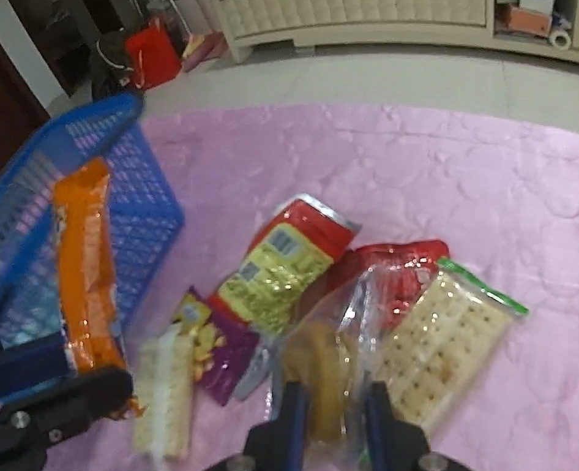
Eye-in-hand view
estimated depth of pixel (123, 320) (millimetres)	273
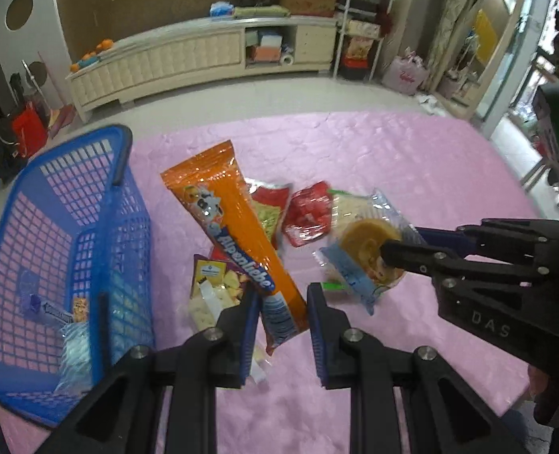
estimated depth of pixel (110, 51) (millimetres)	826
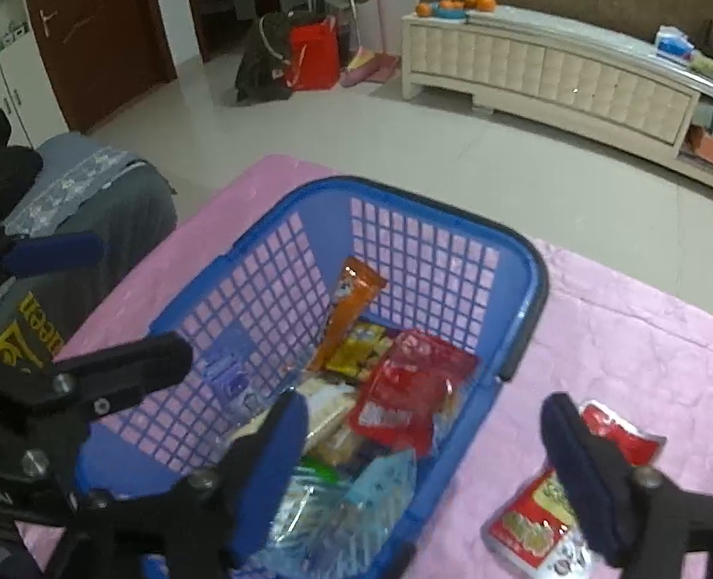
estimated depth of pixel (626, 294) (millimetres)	316
